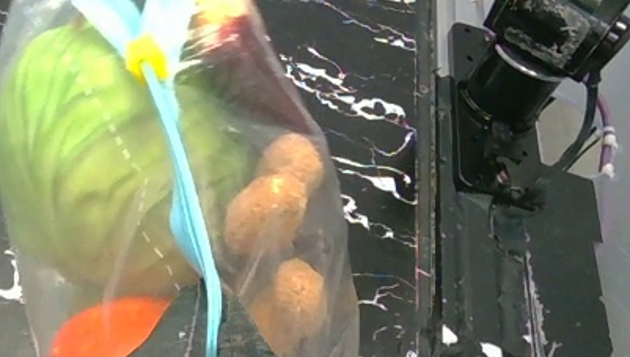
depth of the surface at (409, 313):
43.6 cm
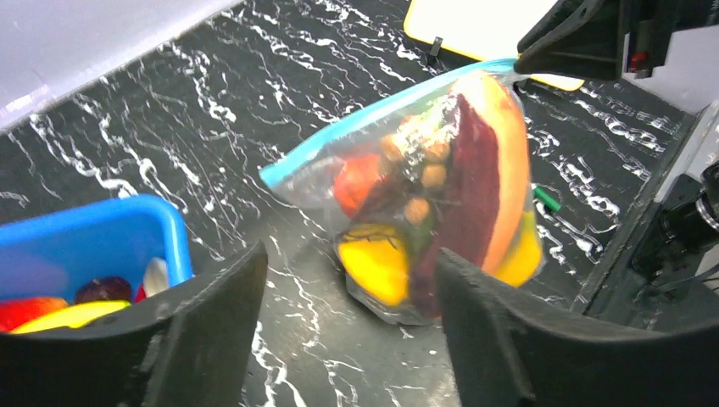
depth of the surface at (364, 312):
41.6 cm
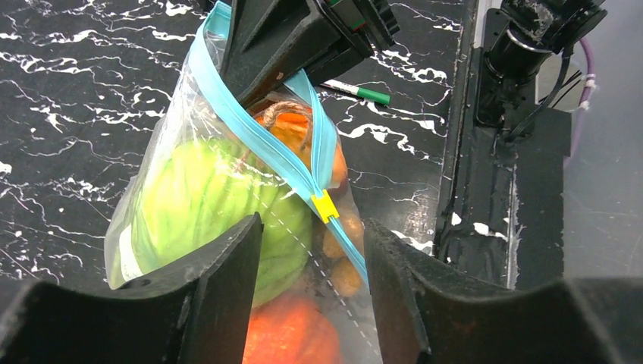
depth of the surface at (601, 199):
36.3 cm
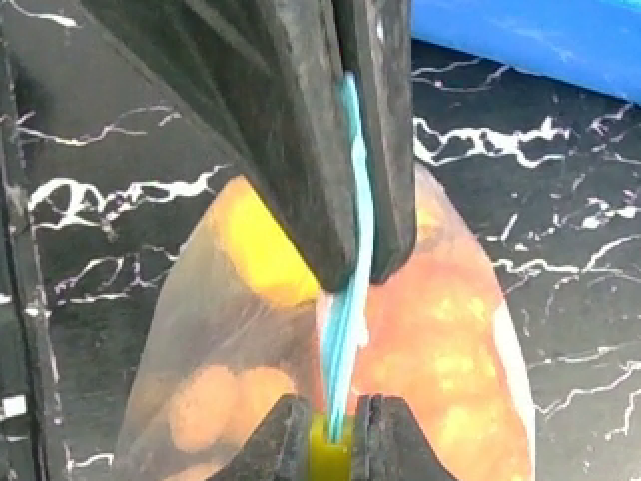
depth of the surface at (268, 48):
13.5 cm
